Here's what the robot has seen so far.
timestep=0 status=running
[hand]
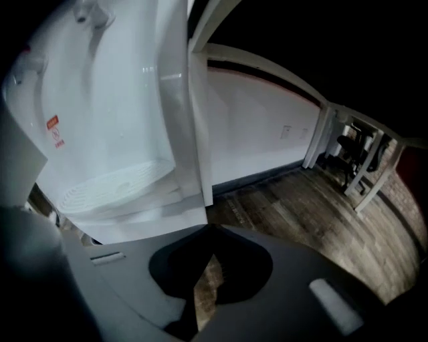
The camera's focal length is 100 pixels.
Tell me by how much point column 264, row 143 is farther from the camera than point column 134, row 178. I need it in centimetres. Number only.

42.7

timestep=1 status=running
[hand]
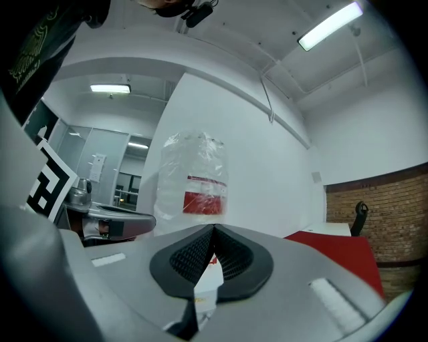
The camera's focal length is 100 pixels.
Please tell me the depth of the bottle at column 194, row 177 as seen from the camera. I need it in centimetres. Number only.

25.7

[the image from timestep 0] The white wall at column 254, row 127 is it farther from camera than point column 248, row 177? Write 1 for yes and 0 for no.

0

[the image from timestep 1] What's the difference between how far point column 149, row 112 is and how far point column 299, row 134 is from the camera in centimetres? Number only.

93.8

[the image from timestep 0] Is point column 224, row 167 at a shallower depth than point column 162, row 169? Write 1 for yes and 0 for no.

0

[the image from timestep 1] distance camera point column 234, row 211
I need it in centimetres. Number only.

59.5

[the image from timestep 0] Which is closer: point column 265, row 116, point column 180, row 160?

point column 180, row 160

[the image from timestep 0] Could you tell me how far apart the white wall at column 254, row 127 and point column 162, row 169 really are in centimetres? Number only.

48.1

